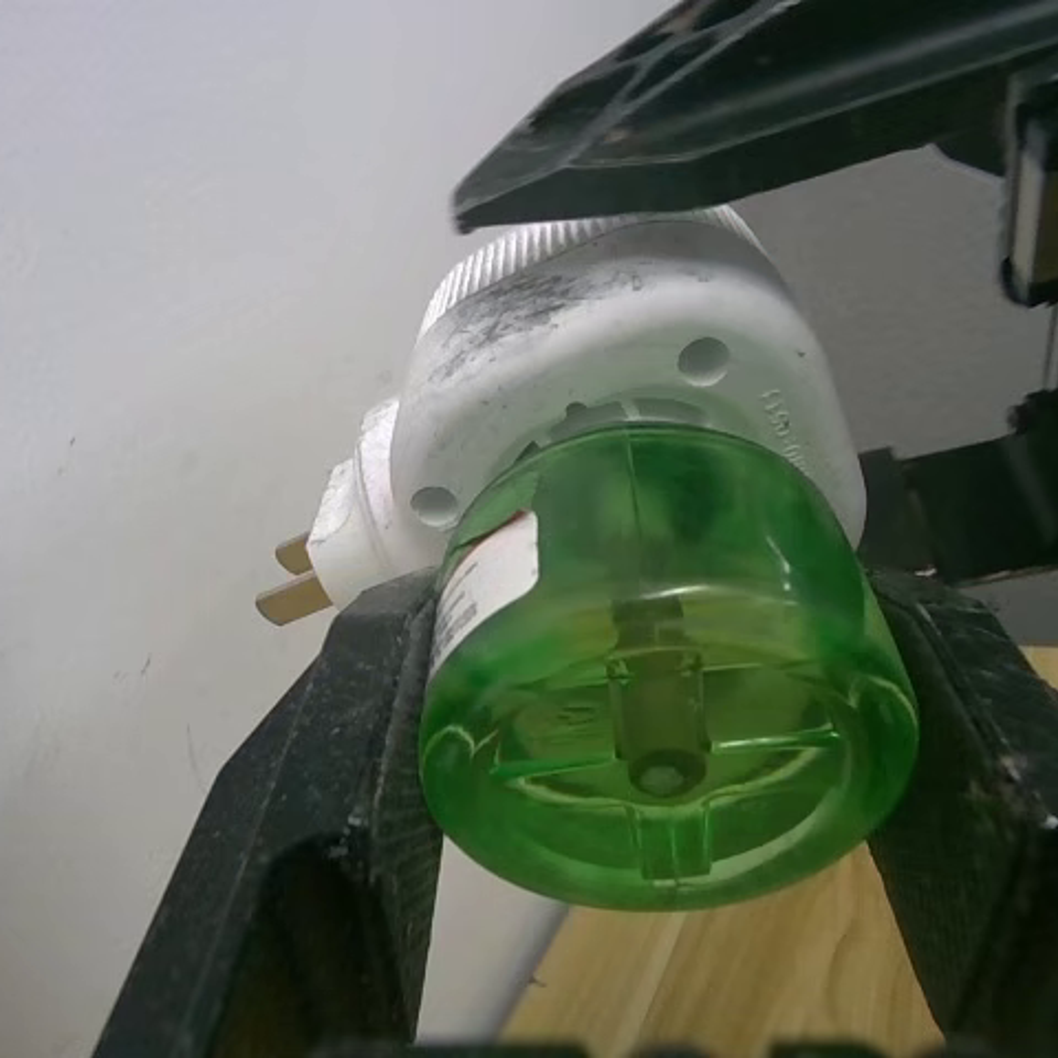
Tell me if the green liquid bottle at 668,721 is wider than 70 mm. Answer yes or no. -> No.
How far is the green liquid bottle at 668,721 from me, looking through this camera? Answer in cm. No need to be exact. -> I'd say 7 cm.
